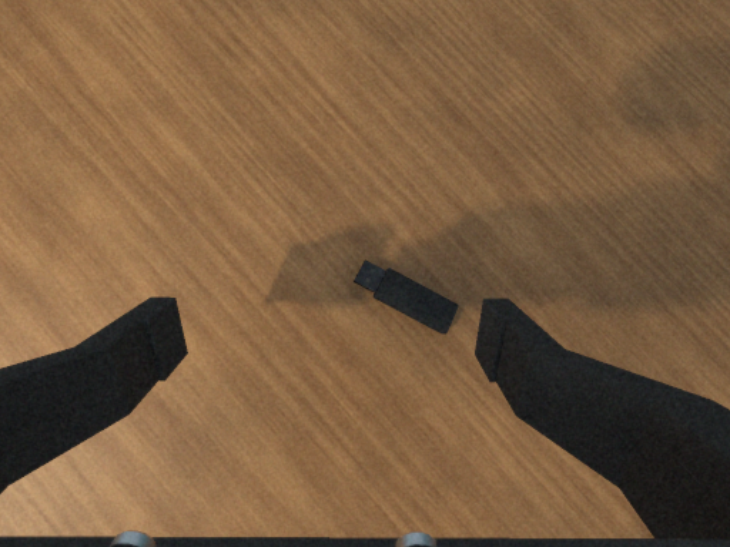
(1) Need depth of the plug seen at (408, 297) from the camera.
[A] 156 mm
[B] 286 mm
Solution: [A] 156 mm
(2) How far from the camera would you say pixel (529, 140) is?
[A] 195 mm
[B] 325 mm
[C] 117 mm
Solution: [A] 195 mm
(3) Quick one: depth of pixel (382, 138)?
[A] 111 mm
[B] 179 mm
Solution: [B] 179 mm
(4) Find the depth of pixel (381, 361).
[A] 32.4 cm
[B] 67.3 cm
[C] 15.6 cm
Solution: [C] 15.6 cm
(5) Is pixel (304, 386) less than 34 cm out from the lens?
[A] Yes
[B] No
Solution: [A] Yes
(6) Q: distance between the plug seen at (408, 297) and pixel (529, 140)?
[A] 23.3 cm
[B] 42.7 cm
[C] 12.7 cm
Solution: [C] 12.7 cm
